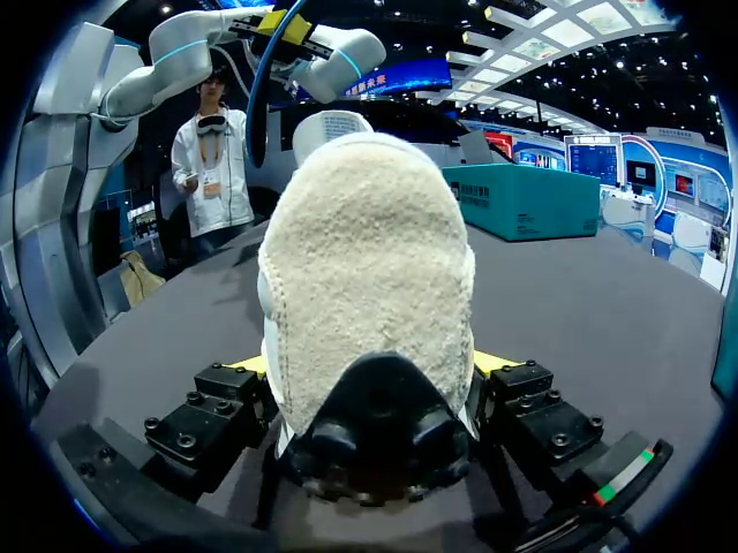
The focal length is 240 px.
From the camera, pixel (x=454, y=148) is more distant than the shoe located at (x=362, y=266) by 7.8 feet.
Of the two, pixel (x=488, y=116) and pixel (x=465, y=150), the one nearest the camera is pixel (x=465, y=150).
As for pixel (x=273, y=112) and pixel (x=534, y=105), the farther away is pixel (x=534, y=105).
From where the picture was taken, pixel (x=210, y=342) is about 0.6 feet away.
Looking through the camera, pixel (x=206, y=179) is about 3.1 feet away.
